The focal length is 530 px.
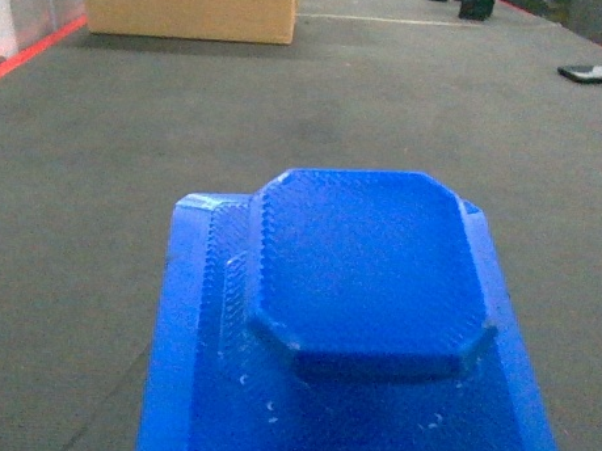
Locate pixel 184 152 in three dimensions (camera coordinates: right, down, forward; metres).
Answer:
(-0.150, -0.093, 0.668)

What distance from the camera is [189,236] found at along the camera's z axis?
0.072m

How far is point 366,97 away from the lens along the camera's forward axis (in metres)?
0.906

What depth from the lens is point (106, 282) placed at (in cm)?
44.4

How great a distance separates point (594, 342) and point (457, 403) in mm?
423

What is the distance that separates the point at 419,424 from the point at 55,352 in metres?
0.373

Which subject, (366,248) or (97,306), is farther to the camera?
(97,306)

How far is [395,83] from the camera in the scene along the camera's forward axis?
98.6 cm

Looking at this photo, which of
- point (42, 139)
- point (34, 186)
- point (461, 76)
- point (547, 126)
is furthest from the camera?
point (461, 76)

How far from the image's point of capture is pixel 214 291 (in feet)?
0.223

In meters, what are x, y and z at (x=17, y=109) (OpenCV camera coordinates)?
(-0.423, -0.174, 0.761)

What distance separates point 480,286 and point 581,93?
109.7 cm

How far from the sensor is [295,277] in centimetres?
6.3

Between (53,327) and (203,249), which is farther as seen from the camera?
(53,327)

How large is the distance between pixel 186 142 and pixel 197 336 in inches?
25.97

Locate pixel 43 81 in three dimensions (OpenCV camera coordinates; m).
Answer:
(-0.440, -0.247, 0.875)

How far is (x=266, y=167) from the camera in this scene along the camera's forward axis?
64.9 cm

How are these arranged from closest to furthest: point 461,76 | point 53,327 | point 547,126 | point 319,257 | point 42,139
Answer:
point 319,257, point 53,327, point 42,139, point 547,126, point 461,76

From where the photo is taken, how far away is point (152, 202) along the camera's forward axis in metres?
0.559

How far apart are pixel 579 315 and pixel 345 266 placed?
0.452 meters

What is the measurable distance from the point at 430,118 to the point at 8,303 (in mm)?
650

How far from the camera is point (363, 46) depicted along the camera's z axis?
4.000 ft

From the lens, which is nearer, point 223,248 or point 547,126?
point 223,248
